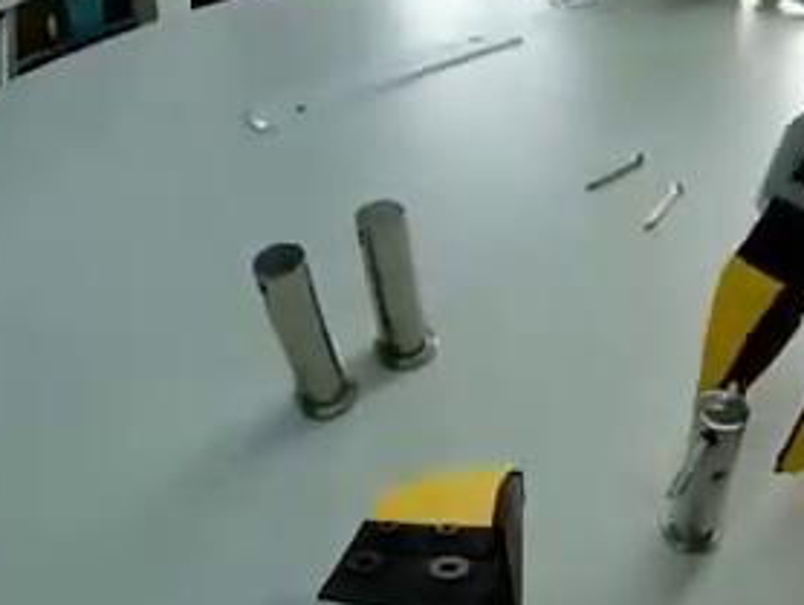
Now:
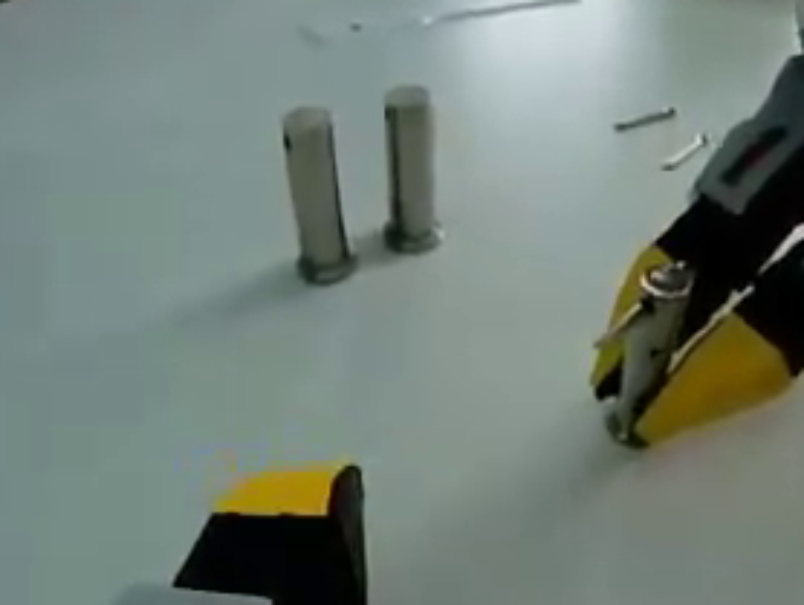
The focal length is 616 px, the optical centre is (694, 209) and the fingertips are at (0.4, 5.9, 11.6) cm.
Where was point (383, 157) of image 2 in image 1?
[362, 274]
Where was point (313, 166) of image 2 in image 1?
[294, 304]
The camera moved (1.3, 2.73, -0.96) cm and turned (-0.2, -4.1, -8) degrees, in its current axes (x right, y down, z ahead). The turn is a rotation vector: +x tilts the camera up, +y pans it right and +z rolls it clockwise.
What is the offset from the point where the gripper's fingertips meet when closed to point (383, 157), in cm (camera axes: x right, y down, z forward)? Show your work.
In image 1: (362, 274)
Lens distortion: too large to triangulate
Depth ~ 28.8 cm
Right of the camera ~ -16.1 cm
Down from the camera ~ -2.6 cm
Offset = (right, down, depth) - fingertips = (-16.1, -2.6, 28.8) - (0.4, 5.9, 11.6) = (-16.5, -8.5, 17.2) cm
If I closed now, would that point be between the fingertips? no
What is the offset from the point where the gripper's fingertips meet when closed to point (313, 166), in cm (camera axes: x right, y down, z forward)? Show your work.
In image 1: (294, 304)
Lens distortion: too large to triangulate
Depth ~ 18.4 cm
Right of the camera ~ -13.3 cm
Down from the camera ~ -1.5 cm
Offset = (right, down, depth) - fingertips = (-13.3, -1.5, 18.4) - (0.4, 5.9, 11.6) = (-13.7, -7.4, 6.8) cm
If I closed now, would that point be between the fingertips? no
